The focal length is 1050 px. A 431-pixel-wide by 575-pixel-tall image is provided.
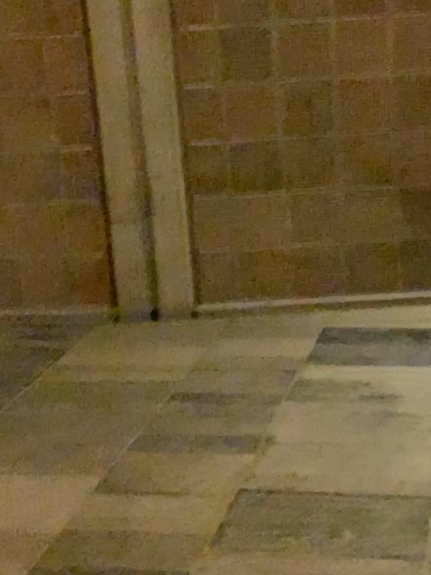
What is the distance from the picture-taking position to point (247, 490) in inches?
129

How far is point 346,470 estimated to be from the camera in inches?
131

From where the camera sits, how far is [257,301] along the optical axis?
4.94 meters

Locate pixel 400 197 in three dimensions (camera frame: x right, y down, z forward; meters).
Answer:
(0.84, -0.40, 4.70)

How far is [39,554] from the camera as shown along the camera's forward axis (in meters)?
2.99

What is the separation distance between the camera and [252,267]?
486 cm

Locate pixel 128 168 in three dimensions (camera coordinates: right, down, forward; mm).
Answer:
(-390, -537, 4744)

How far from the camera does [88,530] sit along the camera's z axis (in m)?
3.10

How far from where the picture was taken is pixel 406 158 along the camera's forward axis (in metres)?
4.64

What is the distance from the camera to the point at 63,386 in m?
4.23

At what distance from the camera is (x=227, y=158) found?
15.4 ft

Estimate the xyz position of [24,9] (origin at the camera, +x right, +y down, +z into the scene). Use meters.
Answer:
(-0.84, -1.22, 4.63)
